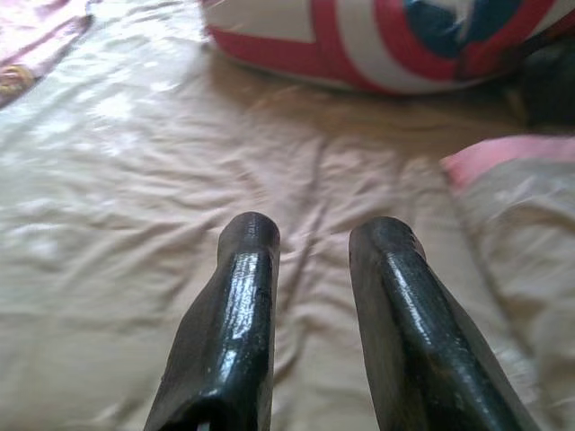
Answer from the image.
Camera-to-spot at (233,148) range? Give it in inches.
23.9 inches.
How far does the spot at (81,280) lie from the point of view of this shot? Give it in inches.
16.9 inches.
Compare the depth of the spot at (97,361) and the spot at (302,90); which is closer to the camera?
The spot at (97,361).
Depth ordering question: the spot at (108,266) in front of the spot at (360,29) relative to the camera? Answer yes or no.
Yes.
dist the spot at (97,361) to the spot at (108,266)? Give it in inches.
4.6 inches.
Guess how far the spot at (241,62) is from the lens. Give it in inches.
29.6 inches.
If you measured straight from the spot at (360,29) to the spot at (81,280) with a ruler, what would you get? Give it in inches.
22.5 inches.
